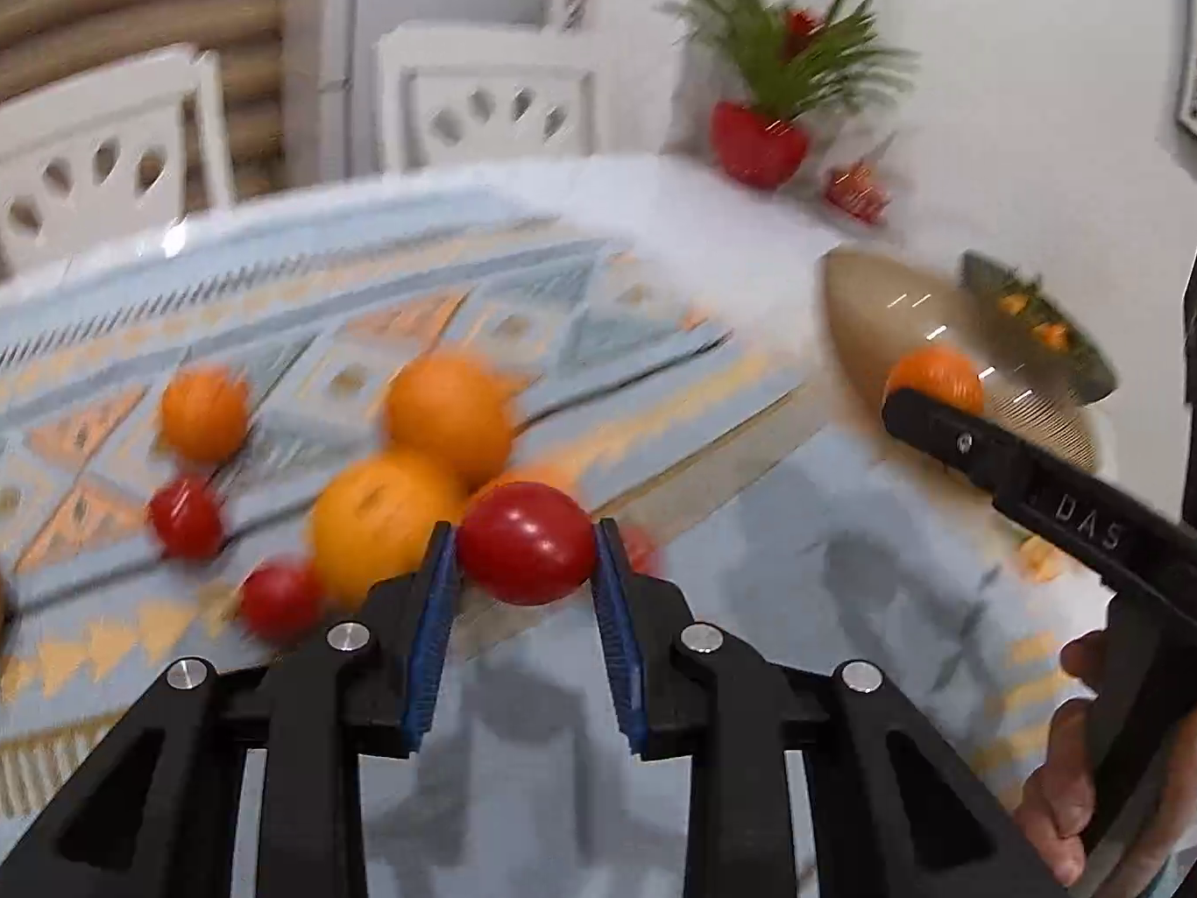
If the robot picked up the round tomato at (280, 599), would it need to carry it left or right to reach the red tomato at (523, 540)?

right

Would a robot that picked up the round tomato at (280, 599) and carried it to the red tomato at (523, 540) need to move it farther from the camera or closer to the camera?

closer

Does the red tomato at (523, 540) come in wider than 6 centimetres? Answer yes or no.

no

